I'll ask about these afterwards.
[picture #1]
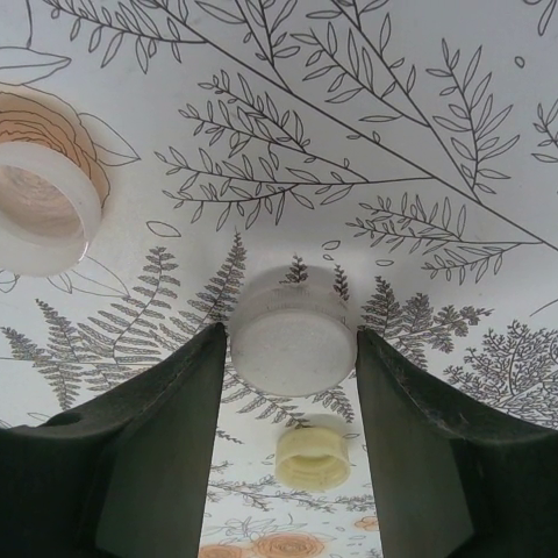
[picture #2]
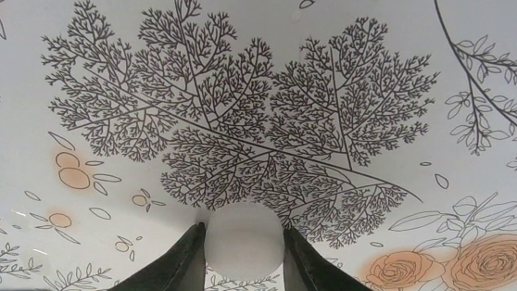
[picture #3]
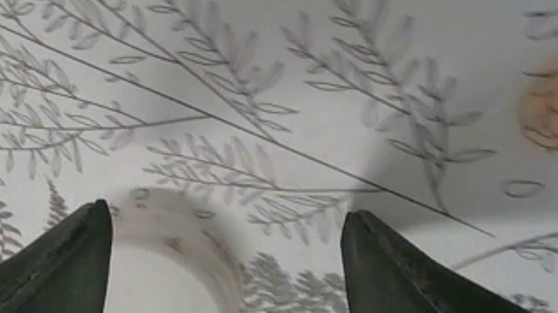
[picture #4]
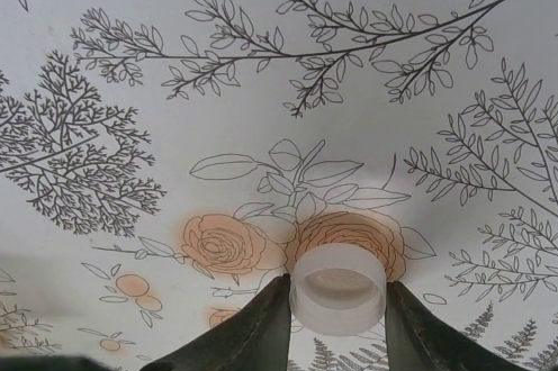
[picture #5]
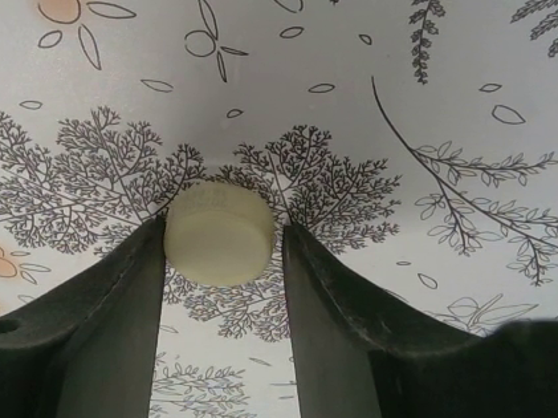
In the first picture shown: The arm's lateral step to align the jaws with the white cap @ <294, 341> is 2mm right.
